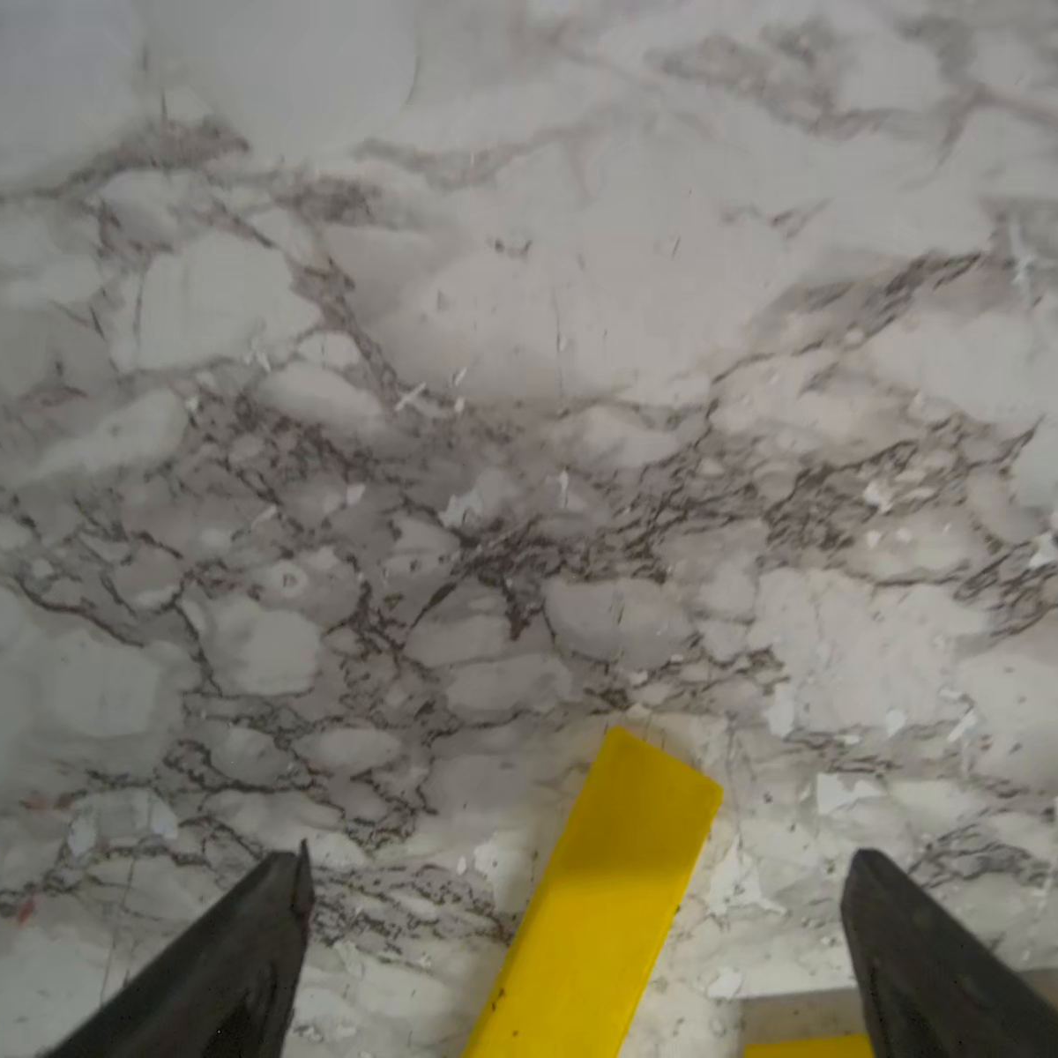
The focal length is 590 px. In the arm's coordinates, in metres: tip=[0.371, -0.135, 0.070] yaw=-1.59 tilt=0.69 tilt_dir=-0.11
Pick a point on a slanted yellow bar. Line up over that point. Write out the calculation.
Slanted yellow bar: at (611, 908)
Spot straight below the gripper: (547, 801)
Offset right in the image ≈ 0.014 m
Offset up in the image ≈ -0.020 m
Image right, in the arm's axes = (cos(yaw), sin(yaw)) = (cos(-1.59), sin(-1.59)) = (-0.019, -1.000)
Image up, in the arm's axes = (-sin(yaw), cos(yaw)) = (1.000, -0.019)
Move = offset right * image right + offset up * image up = 0.014 * (-0.019, -1.000) + (-0.020) * (1.000, -0.019) = (-0.020, -0.014) m
Goal = tip + move = (0.371, -0.135) + (-0.020, -0.014) = (0.351, -0.149) m
Distance to move = sqrt((-0.020)^2 + (-0.014)^2) = 0.024 m
Lined up already (within 0.02 m)? 0.024 >= 0.02, so no
